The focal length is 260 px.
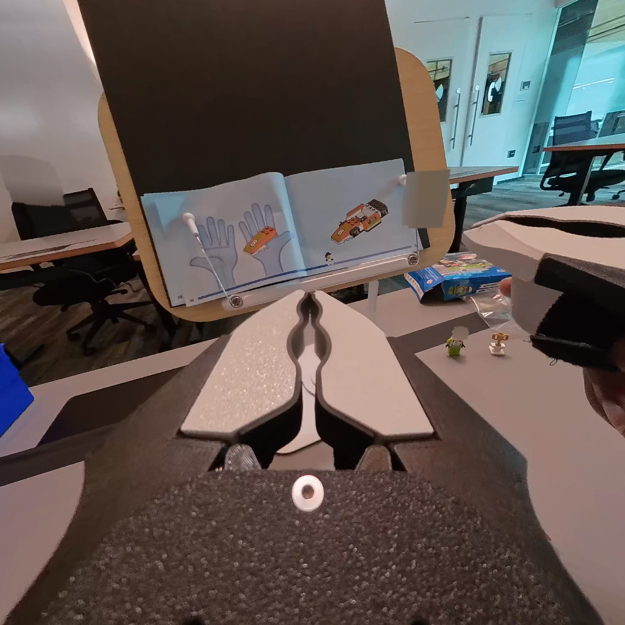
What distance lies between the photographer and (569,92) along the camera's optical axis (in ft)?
13.855

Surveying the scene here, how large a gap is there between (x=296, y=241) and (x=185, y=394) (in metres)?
0.212

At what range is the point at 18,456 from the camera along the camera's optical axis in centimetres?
33.7

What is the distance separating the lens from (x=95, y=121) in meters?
3.197

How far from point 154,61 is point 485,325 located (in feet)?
1.771

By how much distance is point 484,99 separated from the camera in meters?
4.321

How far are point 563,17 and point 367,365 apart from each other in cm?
709.1

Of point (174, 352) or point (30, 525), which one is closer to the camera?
point (30, 525)

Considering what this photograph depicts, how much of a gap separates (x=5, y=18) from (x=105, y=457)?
199.73 inches

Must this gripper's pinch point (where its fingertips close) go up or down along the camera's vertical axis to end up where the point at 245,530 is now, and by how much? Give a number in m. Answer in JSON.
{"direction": "down", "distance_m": 0.046}

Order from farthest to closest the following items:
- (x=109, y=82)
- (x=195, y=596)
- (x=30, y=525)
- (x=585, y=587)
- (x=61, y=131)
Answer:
1. (x=61, y=131)
2. (x=30, y=525)
3. (x=109, y=82)
4. (x=585, y=587)
5. (x=195, y=596)

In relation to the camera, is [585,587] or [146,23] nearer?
[585,587]

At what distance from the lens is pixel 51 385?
17.83 inches

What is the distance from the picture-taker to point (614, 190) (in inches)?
139.37

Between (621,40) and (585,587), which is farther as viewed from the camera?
(621,40)

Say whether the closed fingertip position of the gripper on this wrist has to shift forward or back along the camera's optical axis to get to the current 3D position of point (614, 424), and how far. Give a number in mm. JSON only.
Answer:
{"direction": "back", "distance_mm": 21}

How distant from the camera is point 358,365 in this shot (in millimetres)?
83

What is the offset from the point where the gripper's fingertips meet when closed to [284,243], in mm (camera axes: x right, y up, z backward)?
(-26, 58, -110)

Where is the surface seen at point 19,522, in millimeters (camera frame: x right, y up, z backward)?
(-299, -214, -267)

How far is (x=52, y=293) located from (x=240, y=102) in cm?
217.4

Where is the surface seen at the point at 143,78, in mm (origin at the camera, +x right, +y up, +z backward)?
(-151, 209, -234)

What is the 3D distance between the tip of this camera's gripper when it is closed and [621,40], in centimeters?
687.6

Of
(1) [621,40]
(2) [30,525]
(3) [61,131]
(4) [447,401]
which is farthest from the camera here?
(1) [621,40]

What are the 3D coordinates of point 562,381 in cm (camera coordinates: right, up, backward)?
(31.2, -8.7, -32.7)

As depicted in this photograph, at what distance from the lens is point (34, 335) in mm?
2233

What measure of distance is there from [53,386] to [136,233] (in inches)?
15.78

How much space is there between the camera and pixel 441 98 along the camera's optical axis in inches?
163.81
